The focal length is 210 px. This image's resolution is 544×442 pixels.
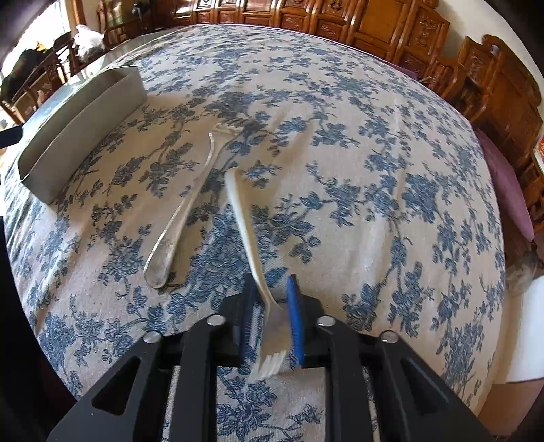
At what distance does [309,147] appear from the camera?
0.600ft

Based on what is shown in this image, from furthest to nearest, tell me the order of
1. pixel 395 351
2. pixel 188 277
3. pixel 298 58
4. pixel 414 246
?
pixel 298 58
pixel 414 246
pixel 188 277
pixel 395 351

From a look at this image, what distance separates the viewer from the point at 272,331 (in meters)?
0.118

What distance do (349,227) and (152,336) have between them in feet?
0.469

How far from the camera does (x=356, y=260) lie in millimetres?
141

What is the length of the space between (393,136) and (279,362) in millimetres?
263

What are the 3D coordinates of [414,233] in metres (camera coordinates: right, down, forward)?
(0.127, 0.003, 0.154)

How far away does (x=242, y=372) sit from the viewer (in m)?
0.106

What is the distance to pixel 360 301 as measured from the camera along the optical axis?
12.8cm

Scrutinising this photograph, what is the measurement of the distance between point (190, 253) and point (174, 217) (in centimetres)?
3.3

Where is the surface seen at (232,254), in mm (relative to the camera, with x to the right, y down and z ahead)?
(-26, 17, 137)

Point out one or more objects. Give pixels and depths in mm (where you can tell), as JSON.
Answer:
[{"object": "tray", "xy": [82, 126]}, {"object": "white plastic fork", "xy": [243, 218]}, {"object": "metal fork", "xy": [185, 207], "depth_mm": 148}]

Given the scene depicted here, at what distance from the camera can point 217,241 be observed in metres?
0.140

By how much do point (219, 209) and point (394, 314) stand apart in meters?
0.151

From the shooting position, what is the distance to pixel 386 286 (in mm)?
134

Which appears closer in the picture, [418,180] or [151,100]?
[418,180]

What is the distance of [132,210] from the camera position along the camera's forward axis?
0.475 ft

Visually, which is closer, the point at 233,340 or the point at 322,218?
the point at 233,340
